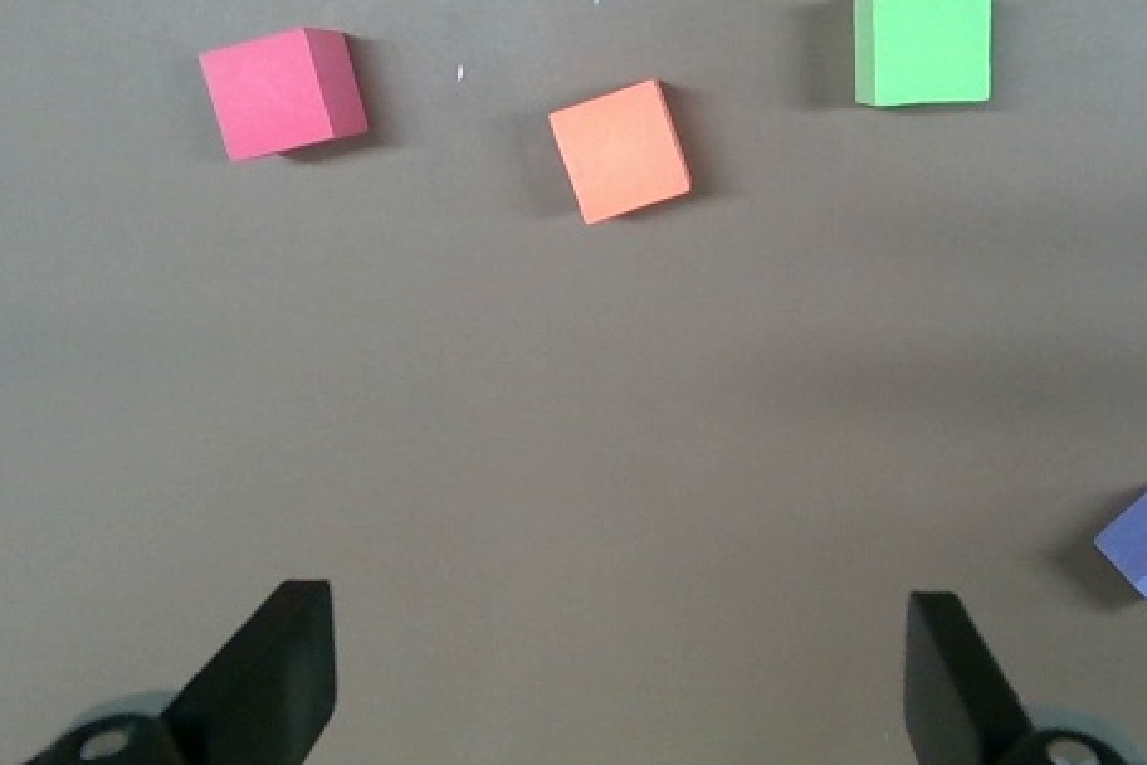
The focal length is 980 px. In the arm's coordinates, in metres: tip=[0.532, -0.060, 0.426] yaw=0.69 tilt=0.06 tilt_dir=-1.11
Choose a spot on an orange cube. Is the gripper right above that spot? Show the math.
Orange cube: at (615, 139)
Where the gripper would land: (675, 268)
Gap right in the image ≈ -0.029 m
Gap up in the image ≈ 0.077 m
Image right, in the arm's axes = (cos(yaw), sin(yaw)) = (cos(0.69), sin(0.69)) = (0.771, 0.637)
Image up, in the arm's axes = (-sin(yaw), cos(yaw)) = (-0.637, 0.771)
Move = gap right × image right + gap up × image up = -0.029 × (0.771, 0.637) + 0.077 × (-0.637, 0.771) = (-0.071, 0.041) m
New position = tip + move = (0.532, -0.060) + (-0.071, 0.041) = (0.461, -0.019) m
Distance to move = √((-0.071)² + 0.041²) = 0.082 m
Lined up (within 0.02 m)? 0.082 ≥ 0.02, so no
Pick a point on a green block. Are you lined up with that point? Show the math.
Green block: at (921, 44)
Where the gripper would land: (675, 268)
Gap right in the image ≈ 0.132 m
Gap up in the image ≈ 0.125 m
Image right, in the arm's axes = (cos(yaw), sin(yaw)) = (cos(0.69), sin(0.69)) = (0.771, 0.637)
Image up, in the arm's axes = (-sin(yaw), cos(yaw)) = (-0.637, 0.771)
Move = gap right × image right + gap up × image up = 0.132 × (0.771, 0.637) + 0.125 × (-0.637, 0.771) = (0.022, 0.180) m
New position = tip + move = (0.532, -0.060) + (0.022, 0.180) = (0.554, 0.120) m
Distance to move = √(0.022² + 0.180²) = 0.181 m
Lined up (within 0.02 m)? 0.181 ≥ 0.02, so no
